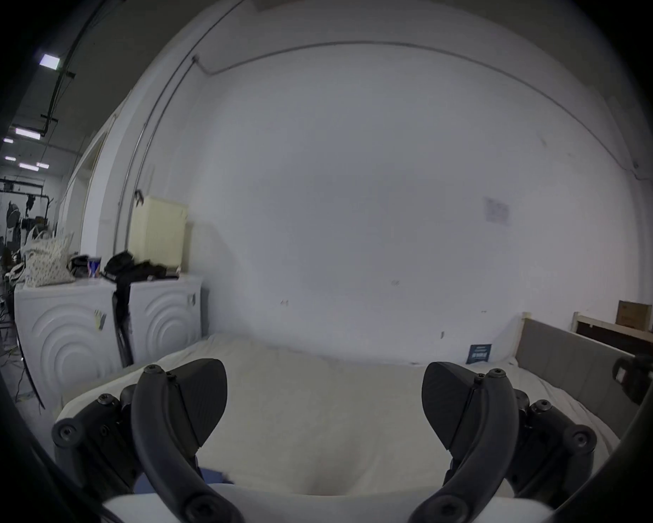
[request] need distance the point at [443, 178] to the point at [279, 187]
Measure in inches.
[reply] I'd say 41.1 in.
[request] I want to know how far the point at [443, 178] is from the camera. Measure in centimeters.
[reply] Looks like 104.4 cm.
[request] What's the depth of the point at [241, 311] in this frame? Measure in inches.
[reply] About 50.2 in from the camera.
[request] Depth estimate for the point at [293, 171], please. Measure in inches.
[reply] I'd estimate 48.2 in.
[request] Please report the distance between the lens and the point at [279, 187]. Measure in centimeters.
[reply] 124.2 cm.
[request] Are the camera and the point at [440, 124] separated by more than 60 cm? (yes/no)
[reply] Yes.
